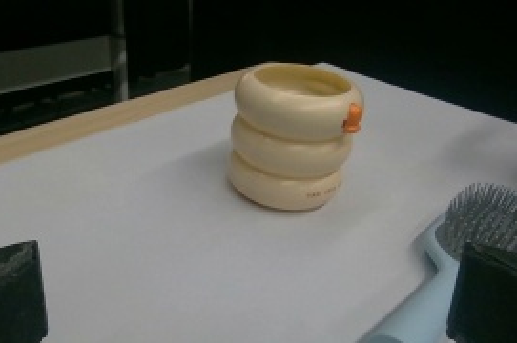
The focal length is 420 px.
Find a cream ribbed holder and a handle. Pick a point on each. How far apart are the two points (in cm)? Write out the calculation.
Cream ribbed holder: pixel (298, 101), depth ≈ 30.1 cm
Handle: pixel (405, 338), depth ≈ 22.5 cm
Offset in the image plane ≈ 15.8 cm
Depth offset = 30.1 − 22.5 = 7.6 cm
Distance = √(offset in the image plane² + depth offset²) = √(15.8² + 7.6²) = 17.5 cm
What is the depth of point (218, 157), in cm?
43.2
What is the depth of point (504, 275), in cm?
7.3
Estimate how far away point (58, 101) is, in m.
2.21
